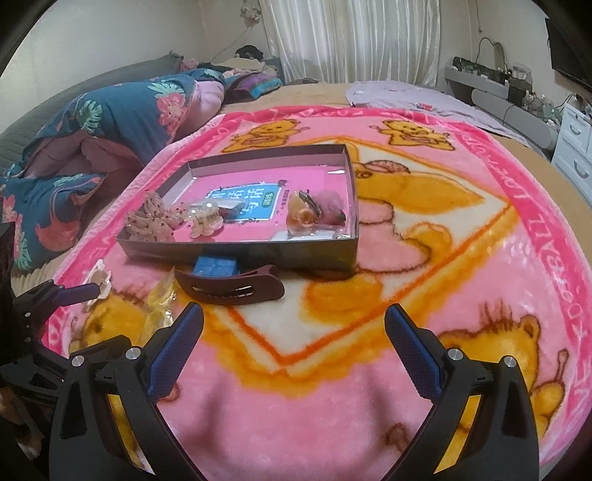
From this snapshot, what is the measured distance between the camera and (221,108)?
105.7 centimetres

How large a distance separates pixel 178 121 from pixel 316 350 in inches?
26.50

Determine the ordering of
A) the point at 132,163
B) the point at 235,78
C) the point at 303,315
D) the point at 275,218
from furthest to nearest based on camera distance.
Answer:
the point at 235,78 > the point at 132,163 > the point at 275,218 > the point at 303,315

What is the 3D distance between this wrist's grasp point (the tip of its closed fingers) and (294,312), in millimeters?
58

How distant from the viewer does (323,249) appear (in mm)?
192

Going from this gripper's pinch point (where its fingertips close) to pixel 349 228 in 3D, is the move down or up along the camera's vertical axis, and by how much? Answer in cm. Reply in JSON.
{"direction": "up", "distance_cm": 5.1}

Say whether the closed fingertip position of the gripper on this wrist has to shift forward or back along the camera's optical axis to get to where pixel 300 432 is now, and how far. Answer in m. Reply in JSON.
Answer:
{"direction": "back", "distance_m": 0.019}

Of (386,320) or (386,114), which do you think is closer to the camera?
(386,320)

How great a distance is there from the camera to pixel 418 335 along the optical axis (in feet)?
0.260

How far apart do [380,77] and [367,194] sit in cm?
263.4

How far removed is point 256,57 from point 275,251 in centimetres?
281.1

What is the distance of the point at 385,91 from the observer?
36.42 inches

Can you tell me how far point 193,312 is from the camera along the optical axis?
0.328ft

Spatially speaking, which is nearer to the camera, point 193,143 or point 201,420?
point 201,420

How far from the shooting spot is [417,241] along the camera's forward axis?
0.220m

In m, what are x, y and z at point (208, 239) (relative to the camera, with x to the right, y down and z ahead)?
(-0.104, -0.005, 0.264)

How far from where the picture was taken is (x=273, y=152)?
36.7cm

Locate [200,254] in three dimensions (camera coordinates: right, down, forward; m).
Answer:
(-0.094, 0.011, 0.216)

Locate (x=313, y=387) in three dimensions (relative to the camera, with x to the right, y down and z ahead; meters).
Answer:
(0.014, 0.100, 0.134)

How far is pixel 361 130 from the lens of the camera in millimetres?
480

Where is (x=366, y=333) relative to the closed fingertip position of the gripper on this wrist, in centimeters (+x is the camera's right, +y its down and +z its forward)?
(5.5, 3.3, 3.0)

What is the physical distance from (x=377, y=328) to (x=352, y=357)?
0.105 feet

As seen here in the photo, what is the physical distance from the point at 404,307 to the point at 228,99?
1395 millimetres

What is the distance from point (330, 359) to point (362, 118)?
61.7 cm

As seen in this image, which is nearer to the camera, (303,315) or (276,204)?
(303,315)

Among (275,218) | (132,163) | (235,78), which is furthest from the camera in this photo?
(235,78)

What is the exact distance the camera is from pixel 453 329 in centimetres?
14.3
